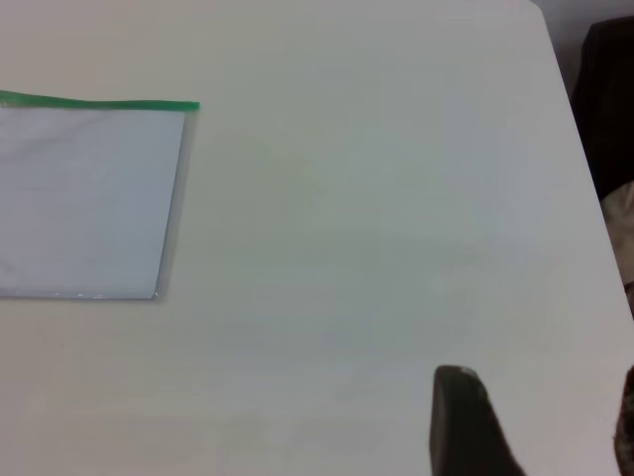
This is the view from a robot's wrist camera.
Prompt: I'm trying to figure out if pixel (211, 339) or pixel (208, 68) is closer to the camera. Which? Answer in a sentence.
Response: It looks like pixel (211, 339) is nearer.

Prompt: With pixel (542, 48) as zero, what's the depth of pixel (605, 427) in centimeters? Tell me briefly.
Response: Around -23.0 cm, I think.

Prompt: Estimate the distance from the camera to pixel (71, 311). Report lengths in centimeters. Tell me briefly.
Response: 51.7 cm, roughly.

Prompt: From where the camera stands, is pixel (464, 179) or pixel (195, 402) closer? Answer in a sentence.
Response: Pixel (195, 402) is nearer the lens.

